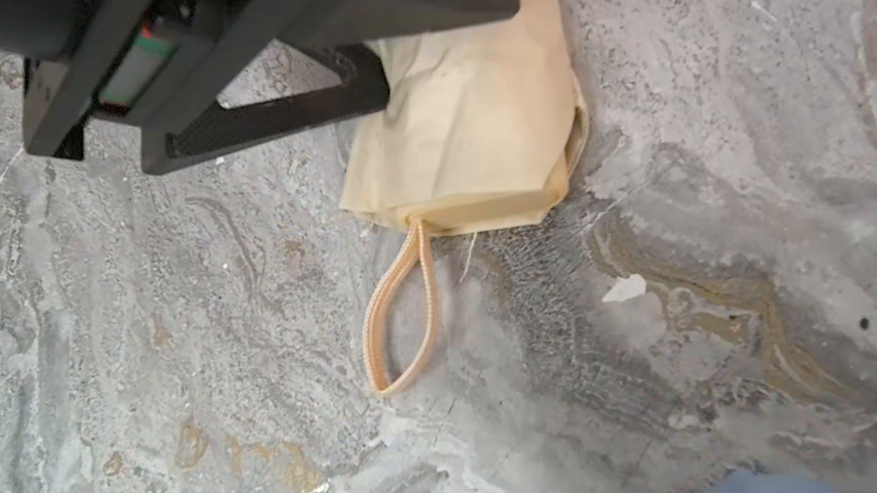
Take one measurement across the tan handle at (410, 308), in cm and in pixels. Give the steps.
True size ≈ 2.4 cm
Endpoints: (370, 303), (438, 313)
Apparent size = √((438 − 370)² + (313 − 303)²) = 69 px
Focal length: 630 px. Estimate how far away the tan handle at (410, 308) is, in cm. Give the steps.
Distance from the camera = focal length × true size / apparent size = 630 × 2.4 / 69 = 21.9 cm
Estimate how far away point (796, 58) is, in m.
0.193
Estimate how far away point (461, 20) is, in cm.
16.0
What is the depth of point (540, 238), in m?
0.204
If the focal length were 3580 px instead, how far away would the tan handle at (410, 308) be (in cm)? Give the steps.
Distance from the camera = focal length × true size / apparent size = 3580 × 2.4 / 69 = 124.5 cm
